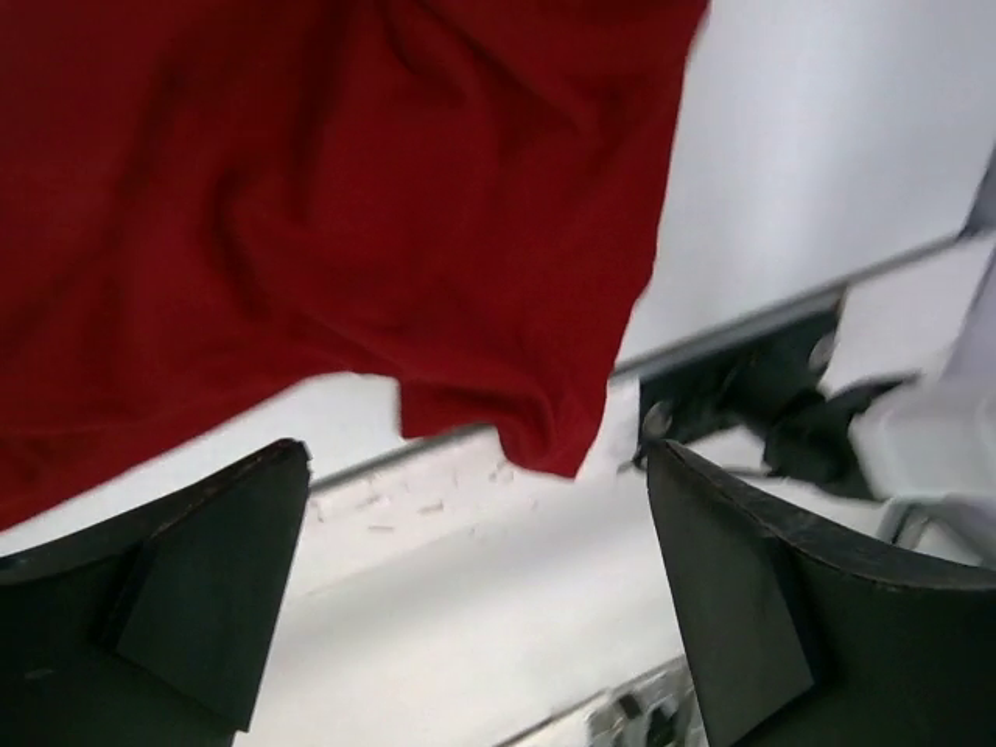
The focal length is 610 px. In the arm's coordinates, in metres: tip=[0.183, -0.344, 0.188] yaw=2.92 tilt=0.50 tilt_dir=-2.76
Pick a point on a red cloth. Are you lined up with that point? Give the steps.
Red cloth: pixel (260, 195)
Spot straight below the gripper: (340, 228)
Error right in the picture ~ -0.030 m
Error up in the picture ~ 0.017 m
Picture right, in the arm's axes = (cos(yaw), sin(yaw)) = (cos(2.92), sin(2.92)) = (-0.976, 0.220)
Picture up, in the arm's axes = (-sin(yaw), cos(yaw)) = (-0.220, -0.976)
Move = error right * picture right + error up * picture up = -0.030 * (-0.976, 0.220) + 0.017 * (-0.220, -0.976) = (0.026, -0.023) m
New position = tip + move = (0.183, -0.344) + (0.026, -0.023) = (0.209, -0.367) m
Distance to move = sqrt(0.026**2 + (-0.023)**2) = 0.035 m
Lined up (within 0.02 m)? 0.035 >= 0.02, so no
